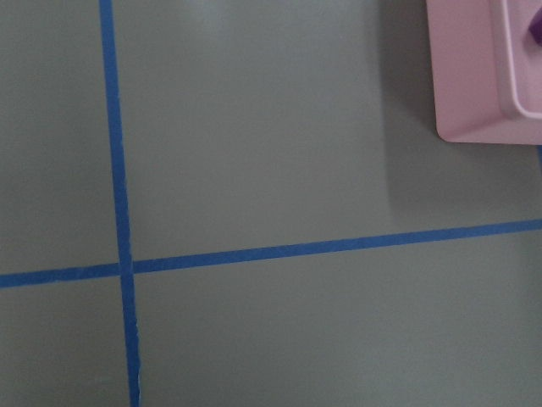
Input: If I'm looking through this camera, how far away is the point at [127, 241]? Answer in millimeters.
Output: ~309 millimeters
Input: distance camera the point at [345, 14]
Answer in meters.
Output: ~0.365 meters
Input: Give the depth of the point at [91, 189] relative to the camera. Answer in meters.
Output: ~0.308 meters
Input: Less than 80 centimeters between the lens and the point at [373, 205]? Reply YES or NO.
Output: YES
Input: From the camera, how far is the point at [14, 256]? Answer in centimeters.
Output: ~29.3 centimeters
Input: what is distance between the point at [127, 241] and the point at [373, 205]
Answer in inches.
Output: ~8.2 inches
